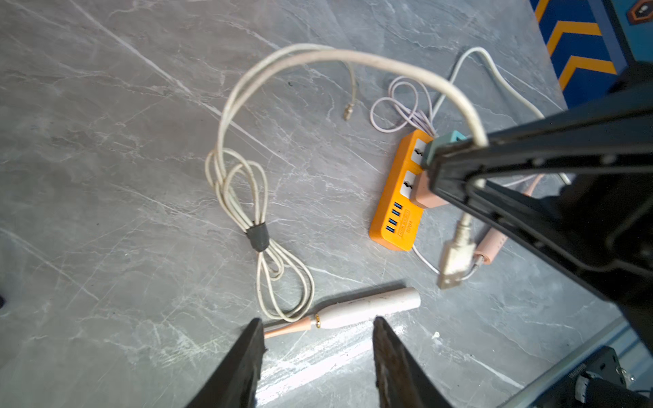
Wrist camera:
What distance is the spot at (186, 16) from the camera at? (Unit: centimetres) The camera is 29 centimetres from the spot at (186, 16).
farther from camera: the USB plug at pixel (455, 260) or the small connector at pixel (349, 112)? The more distant is the small connector.
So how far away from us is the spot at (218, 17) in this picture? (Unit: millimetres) It's about 300 millimetres away.
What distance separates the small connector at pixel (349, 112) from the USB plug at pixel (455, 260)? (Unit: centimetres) About 26 centimetres apart.
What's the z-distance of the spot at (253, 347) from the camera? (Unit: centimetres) 8 centimetres or so.
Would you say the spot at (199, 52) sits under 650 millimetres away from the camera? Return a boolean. true
